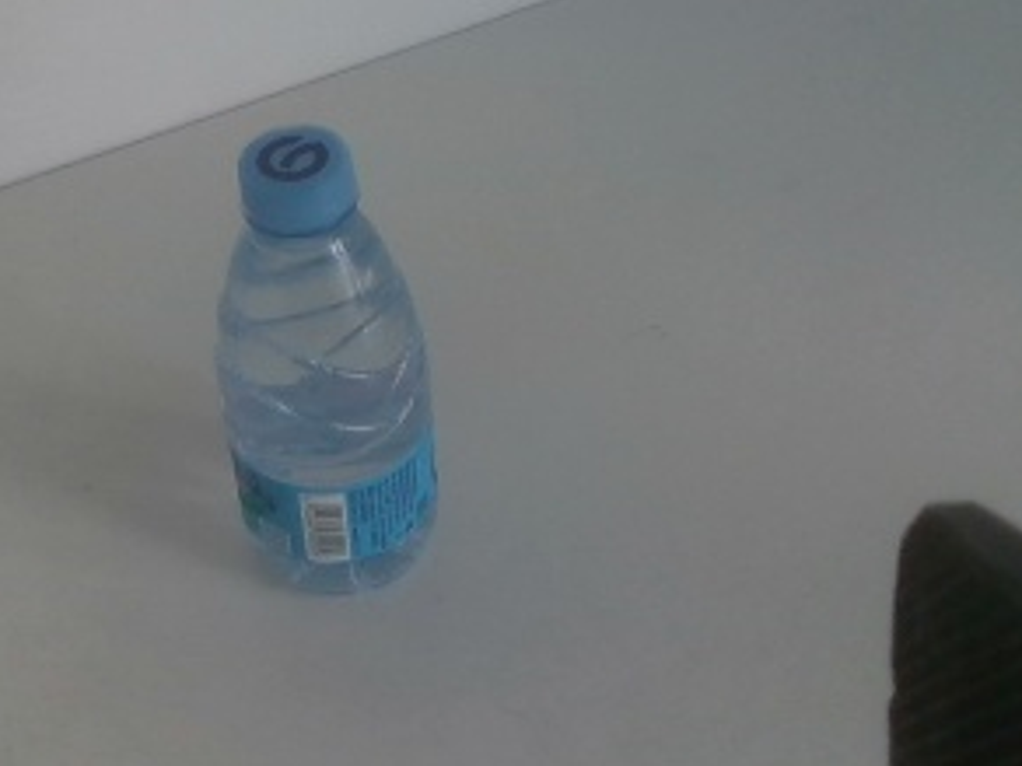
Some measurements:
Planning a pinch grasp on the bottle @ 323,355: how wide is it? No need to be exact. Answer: 6 cm.
